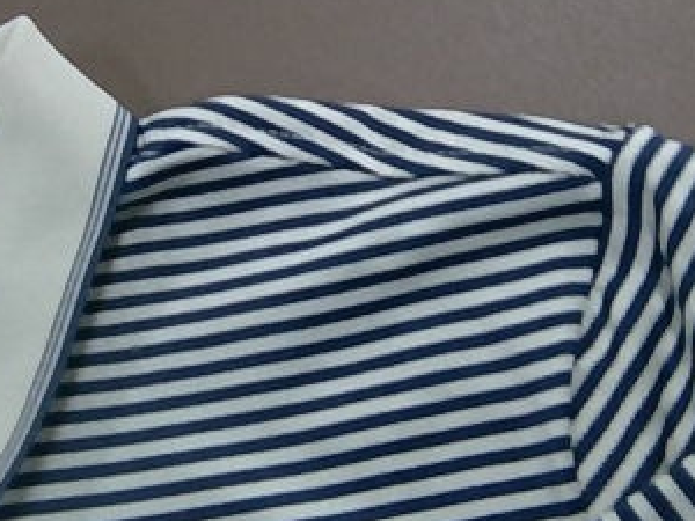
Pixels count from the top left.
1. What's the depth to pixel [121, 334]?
About 9.8 inches
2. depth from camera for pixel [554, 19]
About 10.0 inches
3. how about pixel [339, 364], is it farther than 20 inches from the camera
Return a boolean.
False
